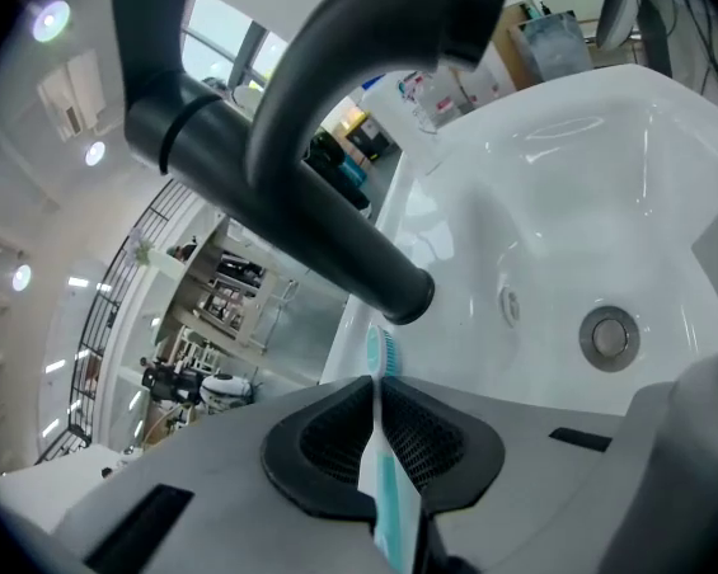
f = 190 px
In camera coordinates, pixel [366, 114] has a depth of 1.89 metres.
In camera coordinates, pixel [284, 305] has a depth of 1.85 metres.
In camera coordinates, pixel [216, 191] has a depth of 0.07 metres.
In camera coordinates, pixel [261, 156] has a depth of 0.07 metres.
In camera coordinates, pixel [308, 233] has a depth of 0.09 metres.
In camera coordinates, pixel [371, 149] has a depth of 2.15 metres.
